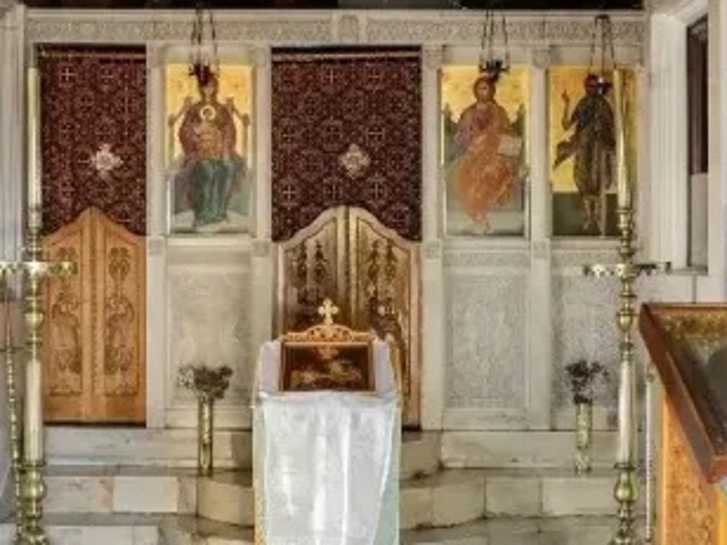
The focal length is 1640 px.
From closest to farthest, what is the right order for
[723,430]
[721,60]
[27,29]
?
[723,430], [721,60], [27,29]

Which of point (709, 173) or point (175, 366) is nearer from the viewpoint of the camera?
point (709, 173)

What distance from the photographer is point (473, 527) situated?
838 centimetres

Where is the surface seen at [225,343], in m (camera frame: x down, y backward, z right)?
(0.41, -9.46, -0.80)

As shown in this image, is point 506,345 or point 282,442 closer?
point 282,442

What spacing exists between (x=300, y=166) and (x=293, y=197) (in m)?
0.18

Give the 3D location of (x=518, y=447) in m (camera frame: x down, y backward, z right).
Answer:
(0.98, -9.28, 0.87)

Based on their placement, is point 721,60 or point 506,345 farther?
point 506,345

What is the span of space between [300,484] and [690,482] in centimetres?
162

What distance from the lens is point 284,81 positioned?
30.9ft

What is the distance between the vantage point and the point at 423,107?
939cm

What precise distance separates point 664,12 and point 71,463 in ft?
13.3

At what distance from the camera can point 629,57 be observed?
9328mm

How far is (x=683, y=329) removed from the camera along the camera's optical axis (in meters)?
4.57

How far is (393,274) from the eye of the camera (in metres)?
9.42

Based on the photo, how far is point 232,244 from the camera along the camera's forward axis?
31.0ft

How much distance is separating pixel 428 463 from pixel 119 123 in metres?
2.62

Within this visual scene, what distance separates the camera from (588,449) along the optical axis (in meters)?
9.08

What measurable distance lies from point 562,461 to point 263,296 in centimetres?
193

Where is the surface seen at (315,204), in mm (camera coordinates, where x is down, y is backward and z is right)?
(-393, -9424, -278)

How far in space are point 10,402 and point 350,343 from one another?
217 cm

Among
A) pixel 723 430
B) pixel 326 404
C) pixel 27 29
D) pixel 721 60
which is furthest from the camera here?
pixel 27 29

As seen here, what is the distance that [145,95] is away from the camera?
9.41m
